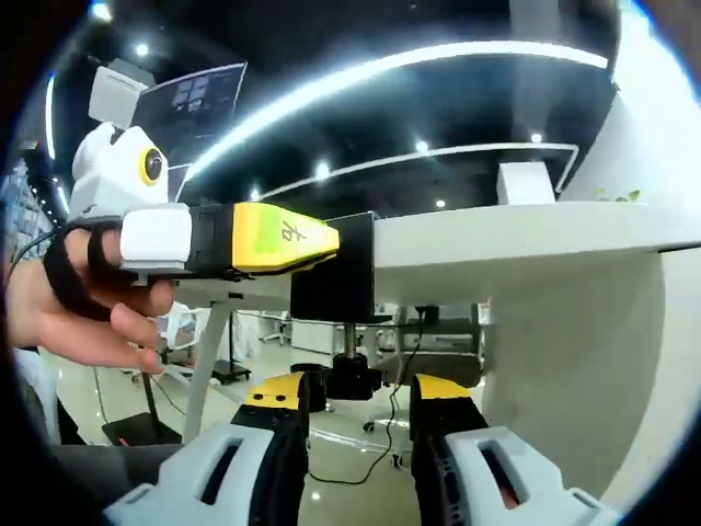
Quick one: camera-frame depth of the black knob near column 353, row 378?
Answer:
110 mm.
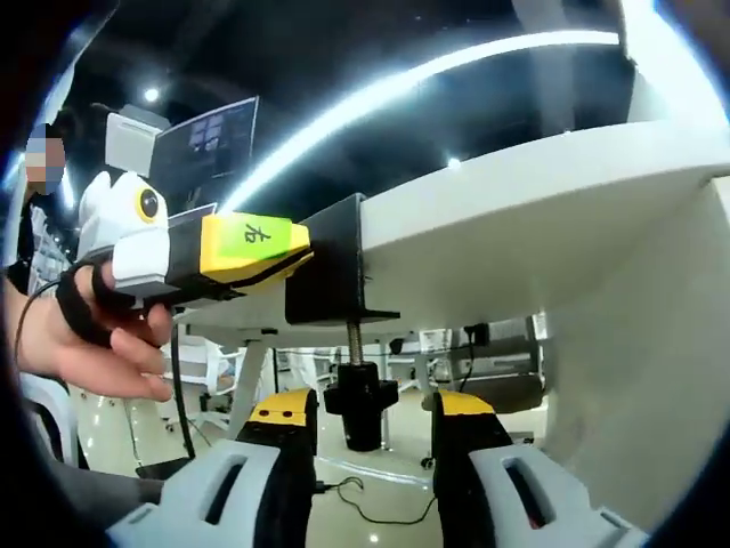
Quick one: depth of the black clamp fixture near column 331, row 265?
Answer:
102 mm.
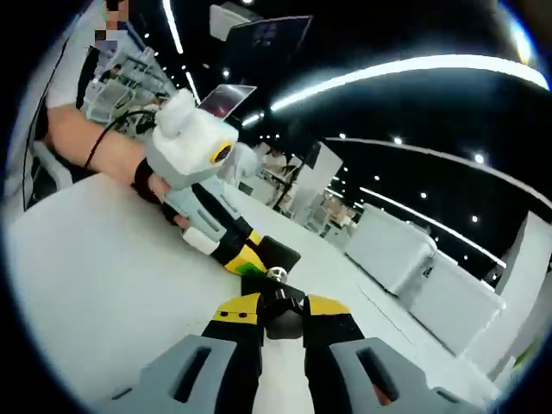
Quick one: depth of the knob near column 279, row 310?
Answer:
99 mm.
